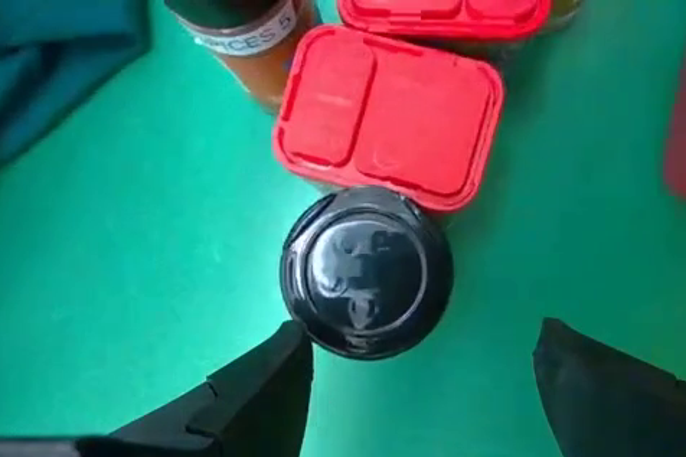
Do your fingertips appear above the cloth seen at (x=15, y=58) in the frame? No.
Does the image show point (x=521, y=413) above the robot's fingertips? No.
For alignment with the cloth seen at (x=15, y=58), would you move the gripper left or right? Left, no doubt.
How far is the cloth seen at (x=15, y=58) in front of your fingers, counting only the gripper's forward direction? Something like 139 mm.
